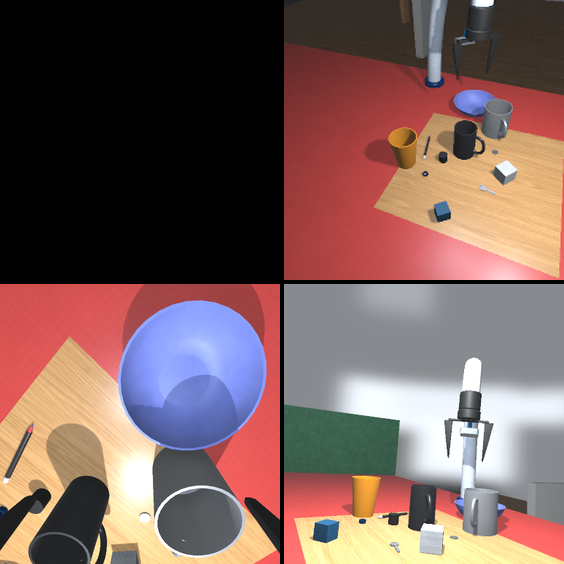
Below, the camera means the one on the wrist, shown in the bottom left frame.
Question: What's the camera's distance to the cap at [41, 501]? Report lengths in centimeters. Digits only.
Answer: 29.0

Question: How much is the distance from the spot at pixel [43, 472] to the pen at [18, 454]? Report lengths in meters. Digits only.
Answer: 0.046

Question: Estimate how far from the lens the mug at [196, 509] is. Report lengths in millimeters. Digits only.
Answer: 264

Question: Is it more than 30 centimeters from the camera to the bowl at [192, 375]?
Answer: no

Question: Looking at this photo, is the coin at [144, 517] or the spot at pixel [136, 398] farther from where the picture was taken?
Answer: coin at [144, 517]

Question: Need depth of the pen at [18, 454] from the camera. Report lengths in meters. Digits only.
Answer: 0.286

